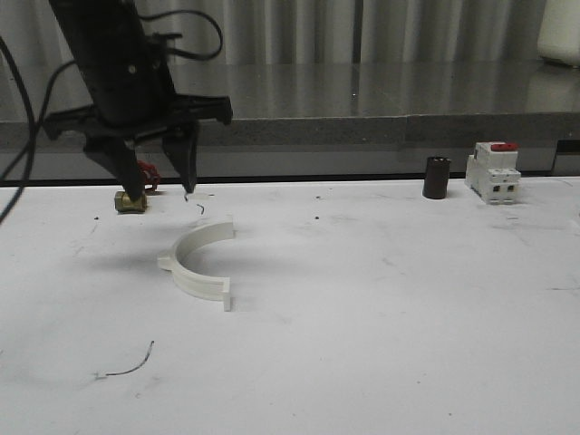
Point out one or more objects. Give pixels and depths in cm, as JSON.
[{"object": "white rice cooker appliance", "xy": [558, 35], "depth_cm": 101.6}]
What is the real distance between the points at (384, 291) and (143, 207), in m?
0.325
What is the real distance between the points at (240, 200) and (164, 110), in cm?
24.8
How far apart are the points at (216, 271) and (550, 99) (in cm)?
97.8
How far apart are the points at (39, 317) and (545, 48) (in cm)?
117.7
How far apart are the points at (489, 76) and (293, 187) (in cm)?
87.3
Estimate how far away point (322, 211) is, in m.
0.570
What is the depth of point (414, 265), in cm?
44.5
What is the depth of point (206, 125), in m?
0.618
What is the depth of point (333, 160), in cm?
65.8
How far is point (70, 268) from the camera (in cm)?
45.0
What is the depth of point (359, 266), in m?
0.444
